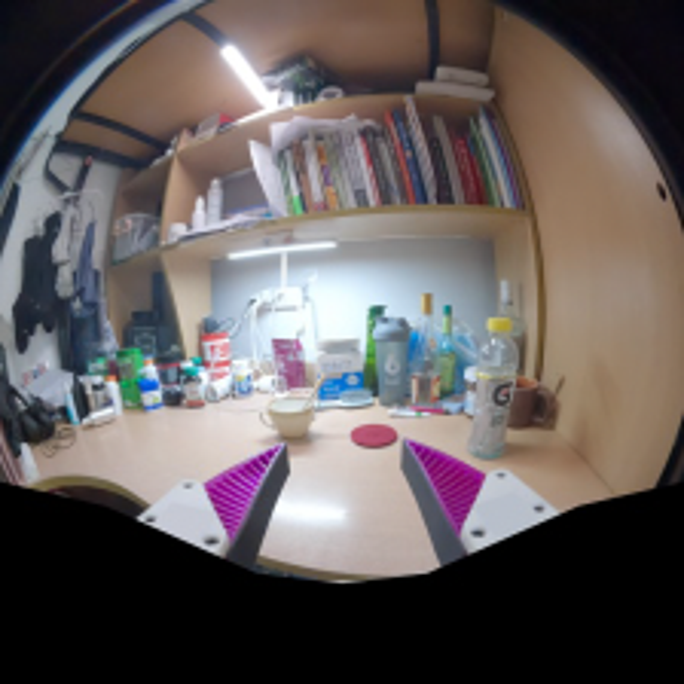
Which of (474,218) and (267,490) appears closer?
(267,490)

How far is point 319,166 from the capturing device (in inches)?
21.89

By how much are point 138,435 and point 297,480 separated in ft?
1.315

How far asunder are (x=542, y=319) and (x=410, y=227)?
41.0cm

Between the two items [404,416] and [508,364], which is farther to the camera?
[404,416]

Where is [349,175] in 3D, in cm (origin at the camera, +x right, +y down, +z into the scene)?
(1.5, -40.9, 57.1)

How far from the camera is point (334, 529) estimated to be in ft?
0.861

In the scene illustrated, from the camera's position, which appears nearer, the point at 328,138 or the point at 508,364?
the point at 508,364

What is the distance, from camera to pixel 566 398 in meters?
0.388

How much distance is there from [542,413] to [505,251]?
46.0 centimetres

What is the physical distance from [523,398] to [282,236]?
27.00 inches

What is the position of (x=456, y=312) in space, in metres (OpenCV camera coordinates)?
(0.414, -0.101, 0.918)

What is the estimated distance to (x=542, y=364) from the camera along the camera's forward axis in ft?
1.658

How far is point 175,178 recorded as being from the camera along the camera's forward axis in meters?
0.610

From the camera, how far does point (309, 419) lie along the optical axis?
51.4cm

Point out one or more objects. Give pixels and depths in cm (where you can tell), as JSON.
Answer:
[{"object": "small pale cup", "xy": [291, 413], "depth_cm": 48.1}, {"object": "desk", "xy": [352, 490], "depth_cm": 34.6}, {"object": "blue-tinted container", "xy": [392, 361], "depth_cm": 64.6}, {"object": "tall clear bottle", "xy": [502, 361]}, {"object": "flat red disc", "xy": [374, 438], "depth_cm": 49.8}]

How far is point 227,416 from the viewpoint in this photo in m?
0.606

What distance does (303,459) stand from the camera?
0.433 meters
